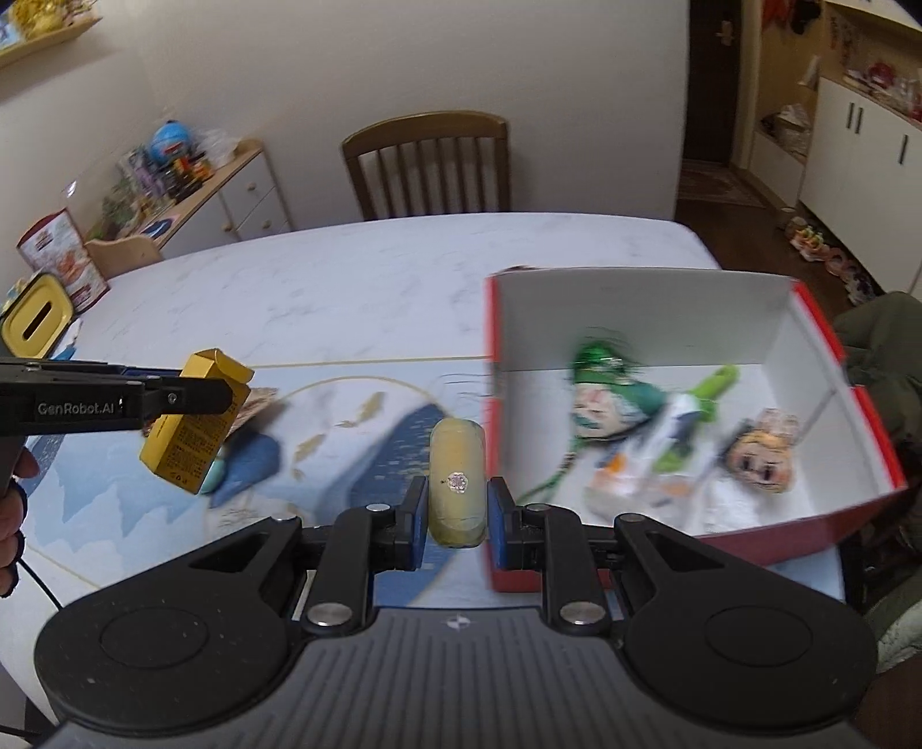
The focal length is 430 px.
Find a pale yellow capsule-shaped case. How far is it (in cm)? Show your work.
Location: (456, 443)
Endpoints: (429, 482), (486, 482)
Span in pixels = 486 - 429 = 57 px
Physical span: about 1.8 cm
Depth = focal length * physical span / span in pixels = 430 * 1.8 / 57 = 13.6 cm
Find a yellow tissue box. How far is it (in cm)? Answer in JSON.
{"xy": [180, 448], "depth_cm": 19.0}
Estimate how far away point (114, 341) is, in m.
0.559
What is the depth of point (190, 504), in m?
0.344
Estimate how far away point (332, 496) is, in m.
0.338
